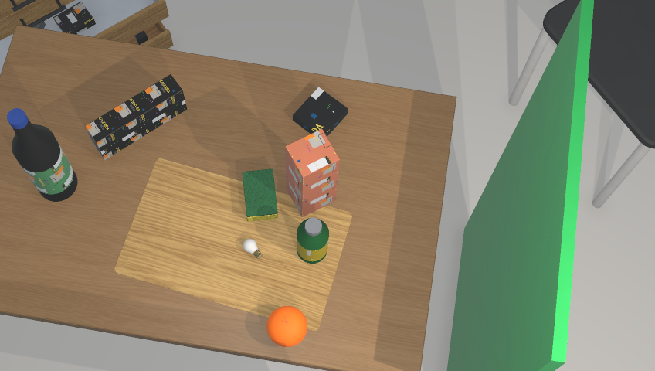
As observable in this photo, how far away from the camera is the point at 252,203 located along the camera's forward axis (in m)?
1.844

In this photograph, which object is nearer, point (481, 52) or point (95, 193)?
point (95, 193)

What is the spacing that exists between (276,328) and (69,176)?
482mm

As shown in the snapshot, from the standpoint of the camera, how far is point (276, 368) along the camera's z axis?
256.2cm

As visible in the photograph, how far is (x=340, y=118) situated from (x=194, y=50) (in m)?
1.080

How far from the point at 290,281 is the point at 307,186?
0.671 ft

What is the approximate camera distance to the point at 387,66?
289.0cm

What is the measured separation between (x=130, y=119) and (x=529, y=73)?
124.6 cm

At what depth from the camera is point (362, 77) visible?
2875 mm

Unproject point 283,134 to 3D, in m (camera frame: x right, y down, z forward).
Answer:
(-0.088, -0.101, 1.934)

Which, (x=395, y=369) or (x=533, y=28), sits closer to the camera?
(x=395, y=369)

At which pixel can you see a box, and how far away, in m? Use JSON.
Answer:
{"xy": [320, 113], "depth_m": 1.924}

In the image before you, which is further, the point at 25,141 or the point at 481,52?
the point at 481,52

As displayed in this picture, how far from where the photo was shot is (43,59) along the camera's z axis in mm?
1976

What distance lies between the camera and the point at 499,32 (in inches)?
115.90

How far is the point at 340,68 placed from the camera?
2.883 m

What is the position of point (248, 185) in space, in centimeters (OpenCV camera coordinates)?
(-15.0, 0.1, 185.6)

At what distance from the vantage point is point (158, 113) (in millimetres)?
1883
